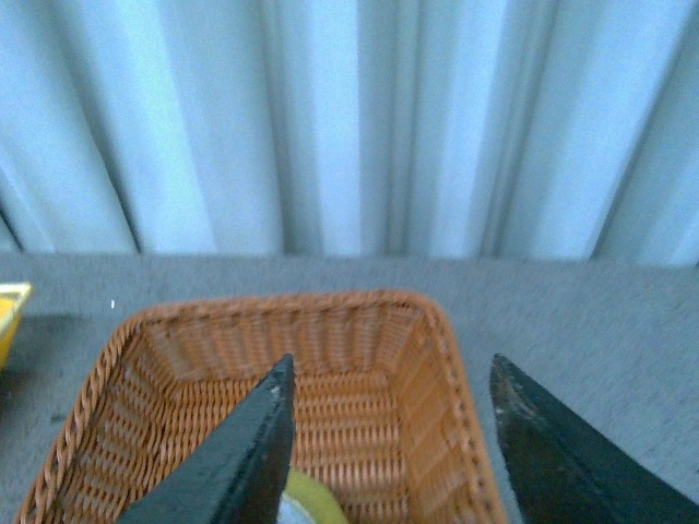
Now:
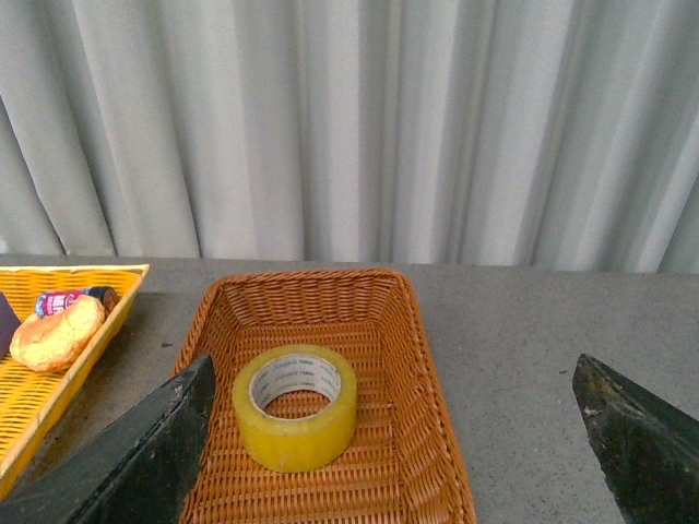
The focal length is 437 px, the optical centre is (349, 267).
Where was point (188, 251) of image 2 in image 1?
[119, 247]
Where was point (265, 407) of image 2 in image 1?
out of view
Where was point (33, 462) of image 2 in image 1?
out of view
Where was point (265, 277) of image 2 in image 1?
[211, 311]
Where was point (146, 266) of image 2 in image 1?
[26, 287]
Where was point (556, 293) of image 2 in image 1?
[655, 307]
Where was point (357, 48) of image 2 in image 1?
out of view
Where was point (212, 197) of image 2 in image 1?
[142, 168]
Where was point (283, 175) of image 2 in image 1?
[243, 134]
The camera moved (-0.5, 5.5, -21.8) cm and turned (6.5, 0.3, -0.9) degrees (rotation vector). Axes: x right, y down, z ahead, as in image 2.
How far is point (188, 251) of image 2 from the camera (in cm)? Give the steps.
In image 1: (119, 247)
Lens distortion: small
Without the rotation = (119, 247) rotated by (-6.5, -0.3, 0.9) degrees = (116, 293)
Shift in x = 116 - 188 = -72 px
Pixels from centre = 116 - 349 = -233 px
Depth = (focal length · move right - pixels from centre · move ahead) / shift = (437 · (-0.5) - (-233) · (-21.8)) / (-72) = (-218.5 - 5079.4) / (-72) = -5297.9 / (-72) = 73.6 cm
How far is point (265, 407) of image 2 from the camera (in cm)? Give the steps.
In image 1: out of view, so can't triangulate
Estimated depth ≈ 43.9 cm
